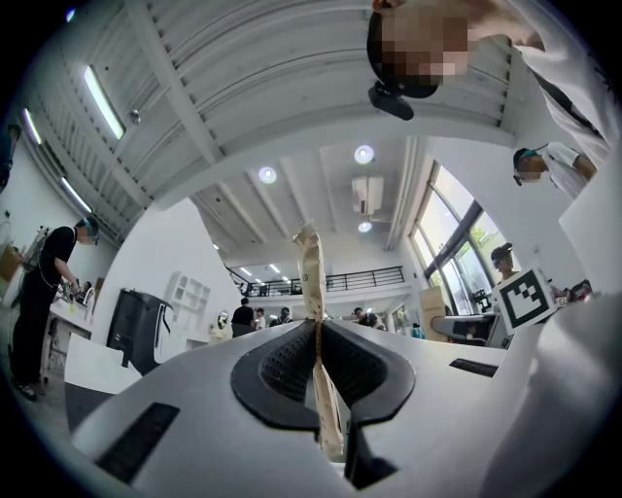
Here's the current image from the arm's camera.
How much more distant than the spot at pixel column 428, row 228 is the spot at pixel column 345, row 204? I need it in m. 1.92
Compute the depth of the spot at pixel column 376, row 216 in camera coordinates. I need it in m. 5.99
I need to know which is nearer the camera, the spot at pixel column 447, row 204 or the spot at pixel column 281, row 177. spot at pixel column 447, row 204
What depth does the camera see the spot at pixel column 317, row 201 at? I need it in m. 6.15
